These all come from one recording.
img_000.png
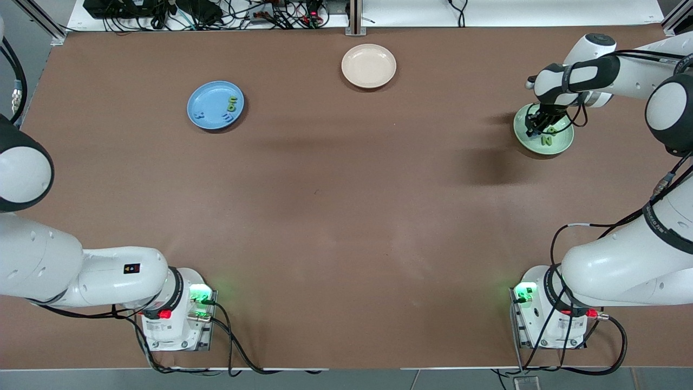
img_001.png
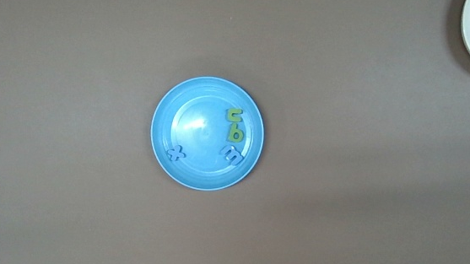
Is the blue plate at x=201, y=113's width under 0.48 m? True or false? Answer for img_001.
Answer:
True
